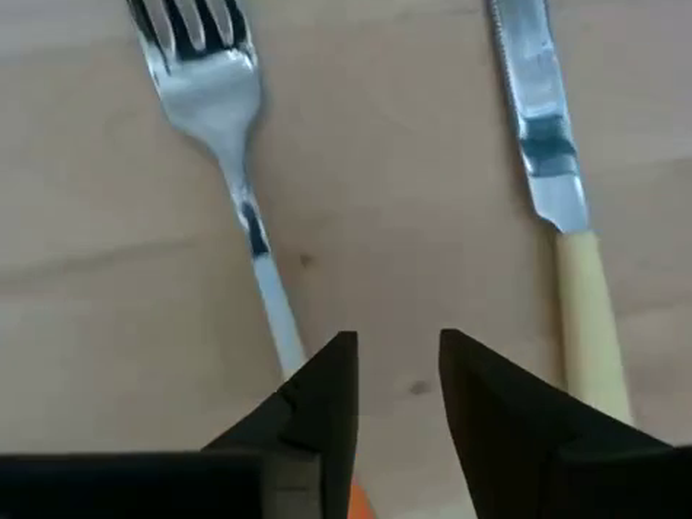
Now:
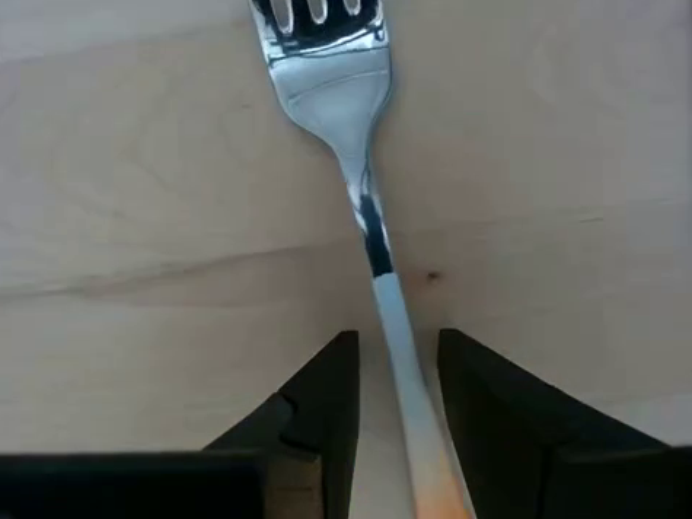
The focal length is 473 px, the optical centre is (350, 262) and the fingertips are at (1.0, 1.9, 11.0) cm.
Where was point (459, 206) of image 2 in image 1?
[322, 200]
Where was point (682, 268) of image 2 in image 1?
[495, 246]
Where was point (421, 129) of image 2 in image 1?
[287, 136]
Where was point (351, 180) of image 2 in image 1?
[232, 181]
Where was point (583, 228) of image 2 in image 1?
[419, 216]
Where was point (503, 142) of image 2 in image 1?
[353, 147]
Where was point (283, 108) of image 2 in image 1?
[168, 118]
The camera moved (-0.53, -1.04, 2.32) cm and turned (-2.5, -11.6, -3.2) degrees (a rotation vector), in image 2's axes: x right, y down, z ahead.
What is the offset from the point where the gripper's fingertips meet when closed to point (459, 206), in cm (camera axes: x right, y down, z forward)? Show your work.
Same point in image 1: (322, 200)
Lens distortion: small
Without the rotation = (322, 200) rotated by (2.5, 11.6, 3.2) degrees = (423, 179)
Parallax in x = 423 - 459 = -36 px
Pixels from centre = 423 - 350 = 73 px
Depth = (focal length × move right - pixels from centre × move ahead) / parallax = (473 × (-0.53) - 73 × 2.32) / (-36) = (-250.69 - 169.36) / (-36) = -420.05 / (-36) = 11.7 cm
Right of the camera = (x - centre x) × depth / focal length = (459 - 350) × 11.7 / 473 = 2.7 cm
Down from the camera = (y - centre y) × depth / focal length = (206 - 262) × 11.7 / 473 = -1.4 cm
Offset = (right, down, depth) - fingertips = (2.7, -1.4, 11.7) - (1.0, 1.9, 11.0) = (1.7, -3.3, 0.7) cm
Between the fingers? no
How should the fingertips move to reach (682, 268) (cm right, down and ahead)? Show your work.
Same point in image 1: (495, 246)
Lens distortion: small
Without the rotation = (495, 246) rotated by (2.5, 11.6, 3.2) degrees = (610, 235)
Parallax in x = 610 - 682 = -72 px
Pixels from centre = 610 - 350 = 260 px
Depth = (focal length × move right - pixels from centre × move ahead) / parallax = (473 × (-0.53) - 260 × 2.32) / (-72) = (-250.69 - 603.2) / (-72) = -853.89 / (-72) = 11.9 cm
Right of the camera ≈ 8.5 cm
Down from the camera ≈ 0.2 cm
Offset = (right, down, depth) - fingertips = (8.5, 0.2, 11.9) - (1.0, 1.9, 11.0) = (7.5, -1.7, 0.9) cm
Between the fingers? no
